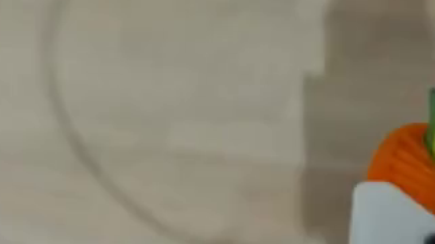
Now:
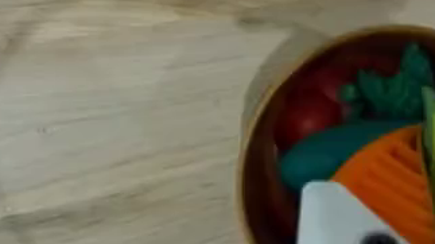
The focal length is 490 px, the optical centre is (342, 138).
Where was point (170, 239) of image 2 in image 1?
[410, 29]
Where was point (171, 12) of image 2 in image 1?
out of view
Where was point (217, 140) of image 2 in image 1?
out of view
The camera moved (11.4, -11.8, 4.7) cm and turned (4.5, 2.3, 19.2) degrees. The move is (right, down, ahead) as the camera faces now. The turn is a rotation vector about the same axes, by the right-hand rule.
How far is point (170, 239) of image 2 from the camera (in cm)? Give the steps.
In image 1: (410, 29)
Lens distortion: small
With the camera's turn undone = (410, 29) rotated by (-4.5, -2.3, -19.2) degrees = (357, 56)
Parallax in x = 357 - 170 = 187 px
Pixels from centre = 357 - 342 = 15 px
Depth = (focal length * move right - pixels from centre * move ahead) / parallax = (490 * 11.4 - 15 * 4.7) / 187 = (5586 - 70.5) / 187 = 5515.5 / 187 = 29.5 cm
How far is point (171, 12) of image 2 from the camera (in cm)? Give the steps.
In image 1: out of view, so can't triangulate
Depth by eye ≈ 28.2 cm
